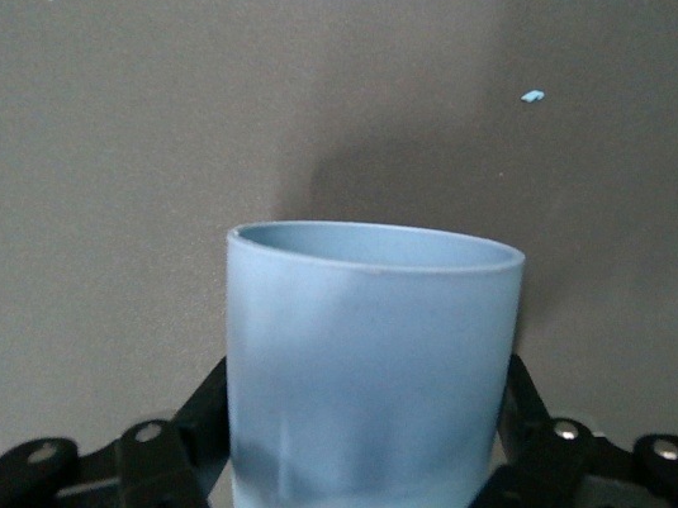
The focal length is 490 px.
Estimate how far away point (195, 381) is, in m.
0.188
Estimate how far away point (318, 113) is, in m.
0.171
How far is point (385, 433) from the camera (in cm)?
11.2
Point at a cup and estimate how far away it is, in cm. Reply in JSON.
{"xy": [371, 331], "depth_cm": 10.4}
